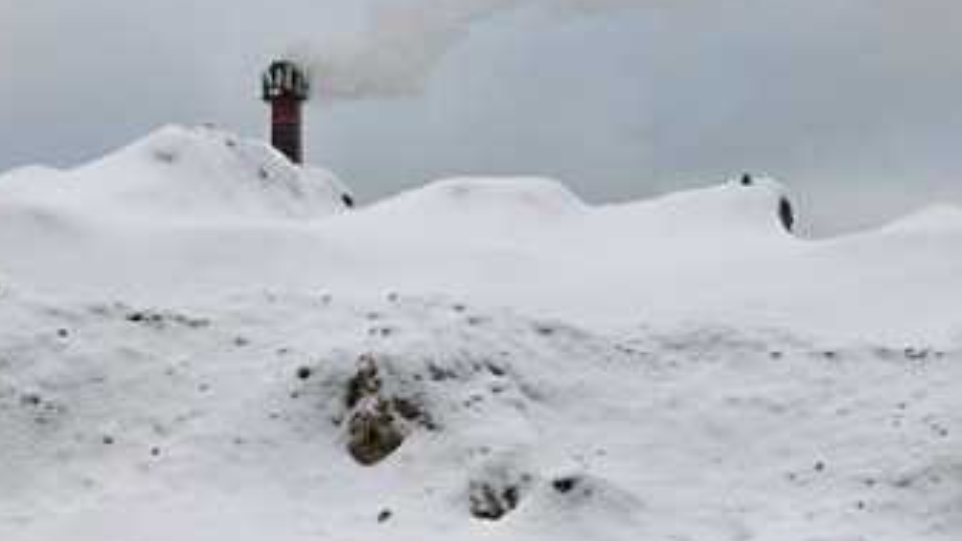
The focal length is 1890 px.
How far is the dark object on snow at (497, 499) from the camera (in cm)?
1371.9
